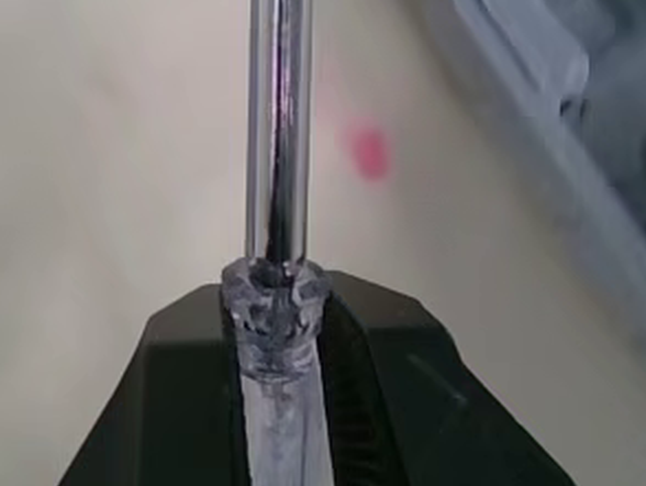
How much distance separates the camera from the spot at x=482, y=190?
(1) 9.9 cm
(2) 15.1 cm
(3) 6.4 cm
2
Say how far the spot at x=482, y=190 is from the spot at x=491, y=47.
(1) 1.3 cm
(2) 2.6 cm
2
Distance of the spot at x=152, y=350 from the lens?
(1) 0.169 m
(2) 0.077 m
2
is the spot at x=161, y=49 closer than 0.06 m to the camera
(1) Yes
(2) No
2
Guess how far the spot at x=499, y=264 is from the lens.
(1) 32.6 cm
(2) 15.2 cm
2
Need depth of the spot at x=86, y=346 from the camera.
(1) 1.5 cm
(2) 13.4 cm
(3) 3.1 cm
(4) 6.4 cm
2
